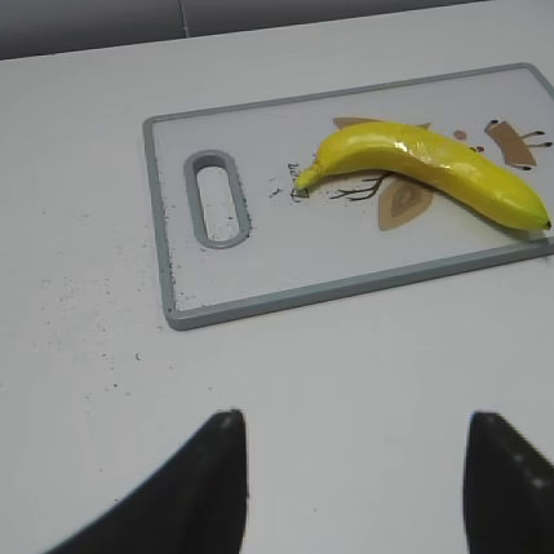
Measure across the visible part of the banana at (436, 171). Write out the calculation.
Physical span ≈ 15.5 cm
Endpoints: (318, 150), (531, 189)
Span in the image = √((531 − 318)² + (189 − 150)²) = 217 px
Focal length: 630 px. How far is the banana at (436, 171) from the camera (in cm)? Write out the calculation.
Distance from the camera = focal length × physical span / span in the image = 630 × 15.5 / 217 = 45.0 cm
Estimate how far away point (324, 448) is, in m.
0.35
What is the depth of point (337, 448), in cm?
34.6
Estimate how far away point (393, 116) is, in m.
0.53
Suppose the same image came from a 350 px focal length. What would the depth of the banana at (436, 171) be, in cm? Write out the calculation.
Distance from the camera = focal length × physical span / span in the image = 350 × 15.5 / 217 = 25.0 cm
